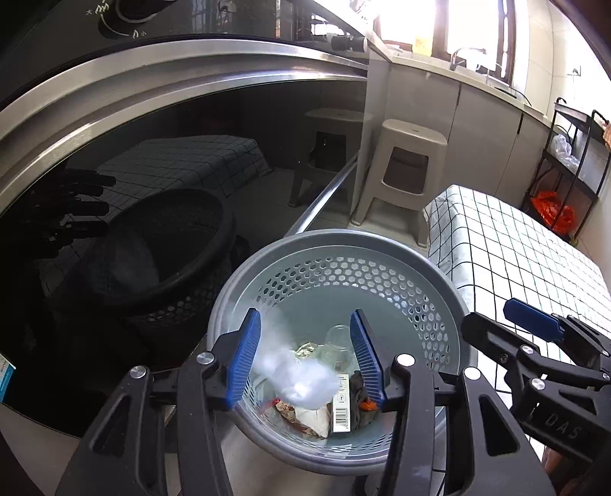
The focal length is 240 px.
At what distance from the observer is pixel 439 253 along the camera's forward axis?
1.283 ft

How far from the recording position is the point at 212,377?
6.9cm

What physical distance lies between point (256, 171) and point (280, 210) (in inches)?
18.64

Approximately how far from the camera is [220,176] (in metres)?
0.549

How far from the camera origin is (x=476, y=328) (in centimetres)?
10.4

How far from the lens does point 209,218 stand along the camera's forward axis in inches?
14.15

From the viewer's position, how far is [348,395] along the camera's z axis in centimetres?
30.7

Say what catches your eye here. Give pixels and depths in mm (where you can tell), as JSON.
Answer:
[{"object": "grey perforated basket", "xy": [344, 240], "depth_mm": 294}, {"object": "clear plastic bag", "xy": [298, 378]}]

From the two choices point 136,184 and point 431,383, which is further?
point 136,184

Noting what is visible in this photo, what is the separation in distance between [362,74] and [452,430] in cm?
70.1

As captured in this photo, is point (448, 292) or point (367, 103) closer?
point (448, 292)

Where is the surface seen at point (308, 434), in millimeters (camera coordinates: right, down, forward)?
(3, 289, 297)

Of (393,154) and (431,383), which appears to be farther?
(393,154)

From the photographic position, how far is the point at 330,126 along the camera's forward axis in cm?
84.7

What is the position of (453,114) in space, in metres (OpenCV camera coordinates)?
(0.703, -0.675, 0.804)

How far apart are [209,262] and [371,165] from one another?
2.740ft

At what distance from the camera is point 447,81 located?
708 millimetres

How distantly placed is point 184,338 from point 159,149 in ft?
2.333
